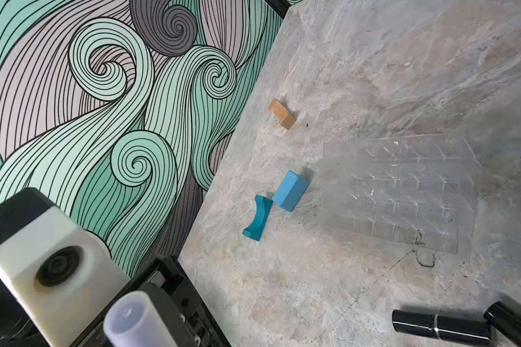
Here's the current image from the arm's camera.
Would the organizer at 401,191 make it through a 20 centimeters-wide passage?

Yes.

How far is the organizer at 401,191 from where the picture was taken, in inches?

12.2 inches.

